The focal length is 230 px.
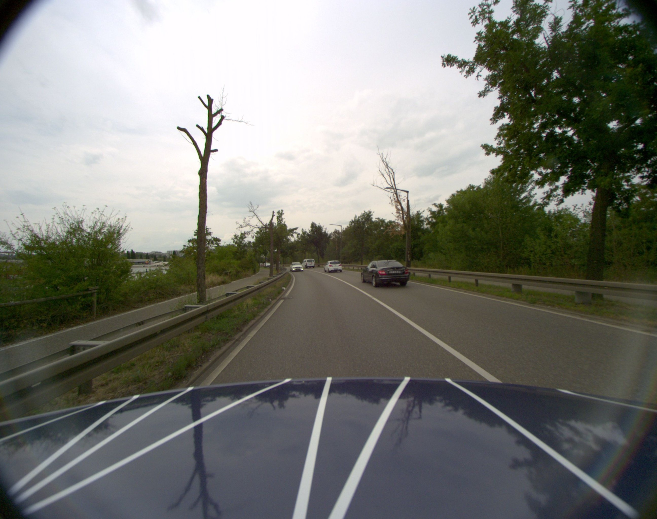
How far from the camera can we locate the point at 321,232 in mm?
50771

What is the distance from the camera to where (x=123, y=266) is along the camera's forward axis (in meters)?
6.92

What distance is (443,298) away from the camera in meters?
10.1

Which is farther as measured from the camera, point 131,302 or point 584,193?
point 131,302

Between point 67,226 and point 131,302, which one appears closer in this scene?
point 67,226

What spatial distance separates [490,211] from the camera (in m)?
17.7

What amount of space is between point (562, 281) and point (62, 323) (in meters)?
20.6

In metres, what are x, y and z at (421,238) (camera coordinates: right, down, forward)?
(15.13, -3.92, 38.10)

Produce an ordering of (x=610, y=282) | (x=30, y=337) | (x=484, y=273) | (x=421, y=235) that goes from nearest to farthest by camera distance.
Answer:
(x=30, y=337) < (x=610, y=282) < (x=484, y=273) < (x=421, y=235)

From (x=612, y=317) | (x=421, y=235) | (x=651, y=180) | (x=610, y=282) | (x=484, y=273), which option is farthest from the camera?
(x=421, y=235)

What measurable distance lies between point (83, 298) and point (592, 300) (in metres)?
12.4

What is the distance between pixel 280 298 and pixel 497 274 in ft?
47.5

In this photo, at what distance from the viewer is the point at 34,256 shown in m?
5.18

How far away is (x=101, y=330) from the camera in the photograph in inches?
215

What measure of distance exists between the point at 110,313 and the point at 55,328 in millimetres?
1421

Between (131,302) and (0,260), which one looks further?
(131,302)

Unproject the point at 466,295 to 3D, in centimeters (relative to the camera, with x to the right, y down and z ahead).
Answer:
(578, 143, 978)

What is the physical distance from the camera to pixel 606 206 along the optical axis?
239 inches

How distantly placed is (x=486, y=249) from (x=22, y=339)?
69.2 ft

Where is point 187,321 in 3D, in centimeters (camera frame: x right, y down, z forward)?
(-270, 112, 437)

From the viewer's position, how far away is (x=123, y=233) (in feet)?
23.9

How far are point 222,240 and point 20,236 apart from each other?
2717 centimetres

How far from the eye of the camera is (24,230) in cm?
522
